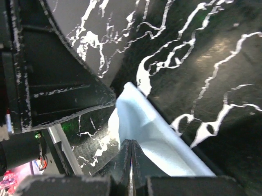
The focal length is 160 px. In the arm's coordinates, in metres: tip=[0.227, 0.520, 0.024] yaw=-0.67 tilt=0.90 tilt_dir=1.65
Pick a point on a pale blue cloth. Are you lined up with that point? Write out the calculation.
Pale blue cloth: pixel (152, 131)
Spot straight below the gripper: (133, 119)
Gap right in the image ~ 0.038 m
Gap up in the image ~ 0.008 m (measured parallel to the ground, though from here the point appears below the landing spot)
Image right, in the arm's axes = (cos(yaw), sin(yaw)) = (cos(-0.67), sin(-0.67)) = (0.784, -0.621)
Image up, in the arm's axes = (-sin(yaw), cos(yaw)) = (0.621, 0.784)
Move = gap right * image right + gap up * image up = 0.038 * (0.784, -0.621) + 0.008 * (0.621, 0.784) = (0.035, -0.017) m
Goal = tip + move = (0.227, 0.520) + (0.035, -0.017) = (0.262, 0.503) m
Distance to move = sqrt(0.035**2 + (-0.017)**2) = 0.039 m
Lined up (within 0.02 m)? 0.039 >= 0.02, so no
